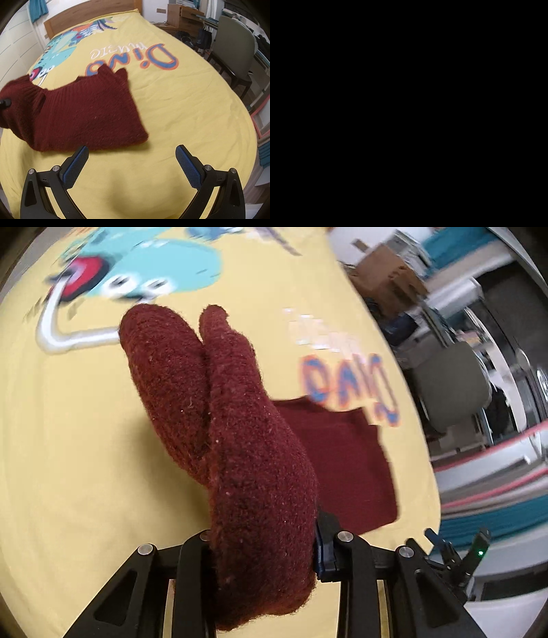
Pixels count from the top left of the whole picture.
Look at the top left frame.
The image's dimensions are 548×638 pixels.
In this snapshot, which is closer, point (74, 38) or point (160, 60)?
point (160, 60)

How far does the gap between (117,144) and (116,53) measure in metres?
0.370

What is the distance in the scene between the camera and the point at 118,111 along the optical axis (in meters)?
0.225

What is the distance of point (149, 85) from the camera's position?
281 mm

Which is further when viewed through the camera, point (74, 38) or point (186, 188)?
point (74, 38)

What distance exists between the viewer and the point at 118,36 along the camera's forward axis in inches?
22.10

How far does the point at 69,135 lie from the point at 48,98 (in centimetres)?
20.8

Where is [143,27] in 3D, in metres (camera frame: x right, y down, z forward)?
(0.096, -0.823, 0.709)

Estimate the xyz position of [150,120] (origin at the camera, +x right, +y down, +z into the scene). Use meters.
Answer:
(0.039, 0.012, 0.230)

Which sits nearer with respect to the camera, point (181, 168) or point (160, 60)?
point (181, 168)

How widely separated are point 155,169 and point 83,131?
0.557 feet

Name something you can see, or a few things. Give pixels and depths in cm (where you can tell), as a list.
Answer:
- grey-green chair [234, 50]
- yellow bedspread [168, 109]: 24.0 cm
- wooden desk [183, 17]
- dark red knitted garment [84, 109]: 23.5 cm
- wooden headboard [91, 15]

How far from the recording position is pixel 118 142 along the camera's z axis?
0.666 ft

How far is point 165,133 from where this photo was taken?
21.4 centimetres

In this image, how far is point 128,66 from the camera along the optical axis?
0.328 m

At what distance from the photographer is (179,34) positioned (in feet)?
3.532

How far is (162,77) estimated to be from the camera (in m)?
0.295

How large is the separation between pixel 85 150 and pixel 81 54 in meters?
0.569
